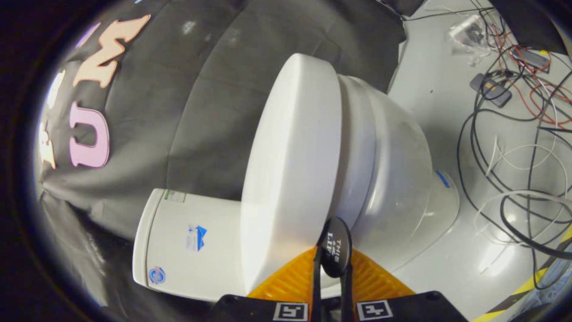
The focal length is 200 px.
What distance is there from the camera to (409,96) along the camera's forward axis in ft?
1.79

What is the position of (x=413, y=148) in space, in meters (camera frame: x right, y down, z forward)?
(0.119, -0.016, 0.161)

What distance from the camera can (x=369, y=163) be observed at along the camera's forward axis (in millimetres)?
148

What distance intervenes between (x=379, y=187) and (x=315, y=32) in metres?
0.71

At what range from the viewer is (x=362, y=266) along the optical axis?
4.03 inches

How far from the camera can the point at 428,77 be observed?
0.47m

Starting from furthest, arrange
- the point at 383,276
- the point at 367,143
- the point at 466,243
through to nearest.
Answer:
the point at 466,243 → the point at 367,143 → the point at 383,276

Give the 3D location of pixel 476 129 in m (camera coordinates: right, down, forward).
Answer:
(0.441, -0.098, 0.307)

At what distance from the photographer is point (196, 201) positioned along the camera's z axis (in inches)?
21.00

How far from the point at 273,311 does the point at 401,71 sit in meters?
0.84

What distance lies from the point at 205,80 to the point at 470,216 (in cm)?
88.2

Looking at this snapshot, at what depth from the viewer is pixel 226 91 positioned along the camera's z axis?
625mm

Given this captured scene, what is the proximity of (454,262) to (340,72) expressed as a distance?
2.503ft

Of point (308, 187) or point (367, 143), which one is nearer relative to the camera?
point (308, 187)

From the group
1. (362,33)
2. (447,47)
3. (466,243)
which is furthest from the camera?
(362,33)

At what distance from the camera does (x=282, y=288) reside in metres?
0.09

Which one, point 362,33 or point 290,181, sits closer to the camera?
point 290,181

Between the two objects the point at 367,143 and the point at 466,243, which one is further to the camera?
the point at 466,243

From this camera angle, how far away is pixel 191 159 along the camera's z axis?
2.234ft

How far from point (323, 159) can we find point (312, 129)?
0.03 metres

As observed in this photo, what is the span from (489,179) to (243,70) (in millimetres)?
788

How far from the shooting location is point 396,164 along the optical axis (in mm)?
149

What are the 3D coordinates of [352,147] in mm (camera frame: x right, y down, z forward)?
(50, -12, 146)
